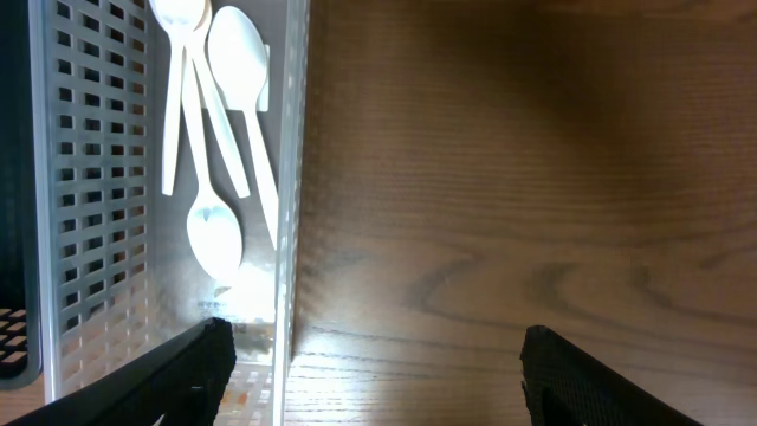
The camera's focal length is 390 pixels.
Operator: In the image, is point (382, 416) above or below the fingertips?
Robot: Below
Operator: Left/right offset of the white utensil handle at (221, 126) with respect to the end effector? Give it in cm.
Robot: Left 10.6cm
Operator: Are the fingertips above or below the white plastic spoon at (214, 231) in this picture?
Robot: Below
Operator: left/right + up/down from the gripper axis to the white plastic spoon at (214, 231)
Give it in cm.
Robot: Left 11.5cm, down 5.4cm
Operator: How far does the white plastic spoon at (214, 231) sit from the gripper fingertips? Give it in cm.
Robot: 21.1cm
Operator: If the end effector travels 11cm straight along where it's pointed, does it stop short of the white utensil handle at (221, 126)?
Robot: Yes
